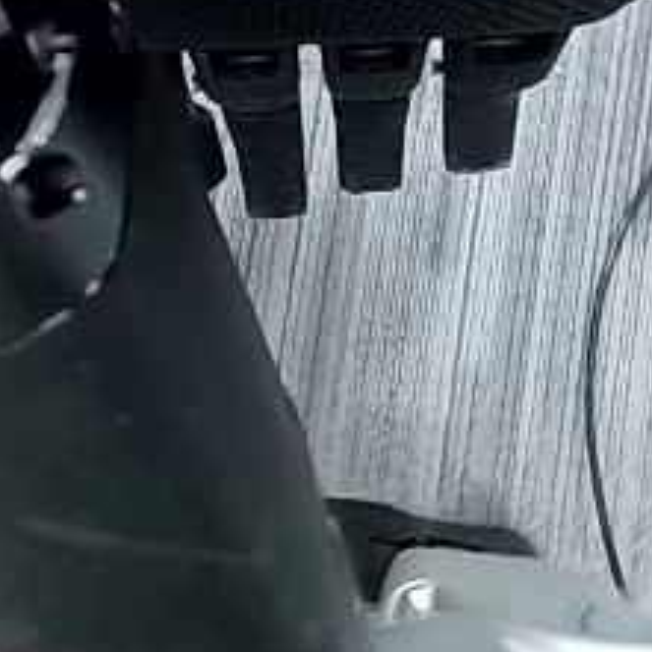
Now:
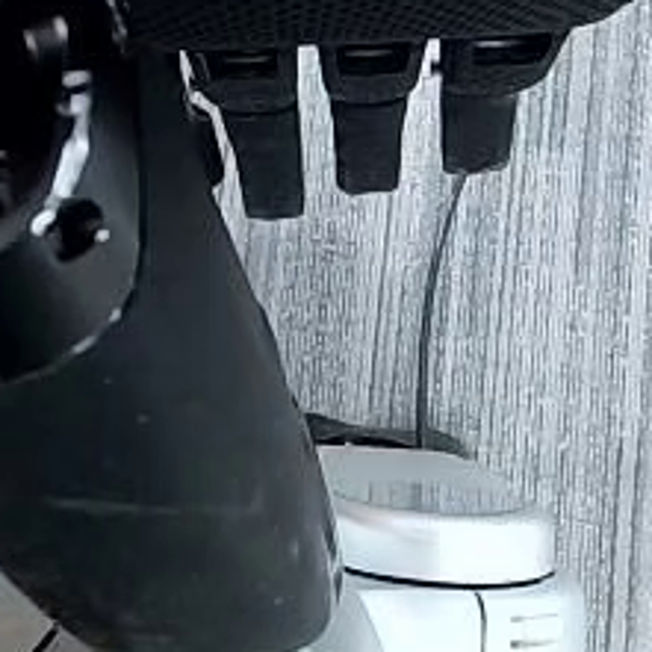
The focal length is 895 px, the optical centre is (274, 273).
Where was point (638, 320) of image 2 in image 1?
out of view
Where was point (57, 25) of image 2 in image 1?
on the gripper
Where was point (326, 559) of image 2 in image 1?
on the gripper
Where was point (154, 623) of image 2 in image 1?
on the gripper
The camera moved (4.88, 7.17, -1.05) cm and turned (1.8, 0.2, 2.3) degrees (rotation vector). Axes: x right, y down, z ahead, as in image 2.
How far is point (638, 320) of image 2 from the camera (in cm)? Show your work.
Match in image 1: out of view, so can't triangulate
Depth by eye ≈ 57.8 cm
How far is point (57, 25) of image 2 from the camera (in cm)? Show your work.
Match in image 1: it moves with the camera, so can't triangulate
Depth by eye ≈ 6.0 cm
